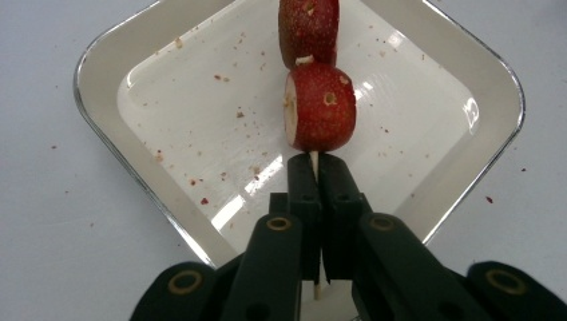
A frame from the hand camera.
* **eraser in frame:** no
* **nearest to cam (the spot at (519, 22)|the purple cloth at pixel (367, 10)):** can't see any purple cloth
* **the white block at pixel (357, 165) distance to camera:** not found
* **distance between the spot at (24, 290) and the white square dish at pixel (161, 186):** 63 mm
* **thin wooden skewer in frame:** yes
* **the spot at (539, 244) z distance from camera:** 124 mm
